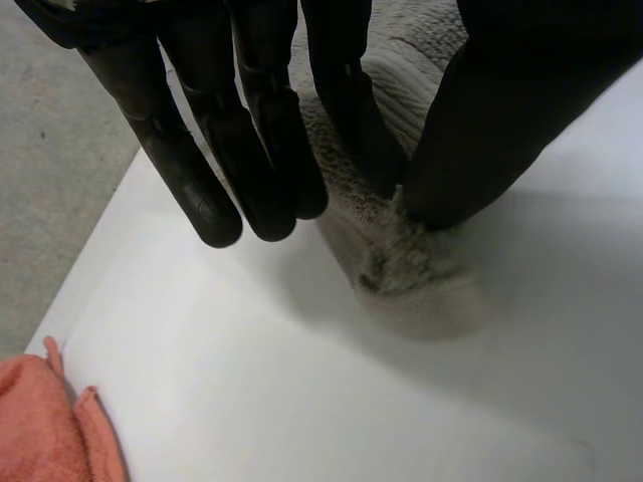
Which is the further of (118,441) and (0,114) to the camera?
(0,114)

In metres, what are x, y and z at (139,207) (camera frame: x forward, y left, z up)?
(0.419, 0.196, 0.040)

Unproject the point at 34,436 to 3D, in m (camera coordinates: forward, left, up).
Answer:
(0.249, 0.183, -0.122)

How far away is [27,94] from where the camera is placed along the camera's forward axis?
455mm

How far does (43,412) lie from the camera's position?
0.261m

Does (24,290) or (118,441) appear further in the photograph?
(24,290)

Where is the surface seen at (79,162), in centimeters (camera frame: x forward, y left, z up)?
(49.9, 31.0, 10.5)

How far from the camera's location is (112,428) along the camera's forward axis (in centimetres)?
23.7

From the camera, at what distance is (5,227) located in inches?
18.34

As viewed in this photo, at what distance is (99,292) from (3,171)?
22.2 centimetres

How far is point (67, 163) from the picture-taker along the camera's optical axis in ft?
1.612

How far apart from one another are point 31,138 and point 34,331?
243mm

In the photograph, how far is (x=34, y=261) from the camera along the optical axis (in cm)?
48.9

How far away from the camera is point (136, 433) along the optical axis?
8.77 inches

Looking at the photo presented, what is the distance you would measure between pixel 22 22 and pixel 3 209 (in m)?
0.214

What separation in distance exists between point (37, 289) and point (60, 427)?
0.326 meters

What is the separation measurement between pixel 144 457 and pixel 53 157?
0.423 m

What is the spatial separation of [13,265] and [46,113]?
189 mm

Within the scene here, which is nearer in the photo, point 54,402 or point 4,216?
point 54,402

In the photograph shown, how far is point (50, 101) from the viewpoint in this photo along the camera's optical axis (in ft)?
1.541

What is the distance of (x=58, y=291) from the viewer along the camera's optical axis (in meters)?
0.510
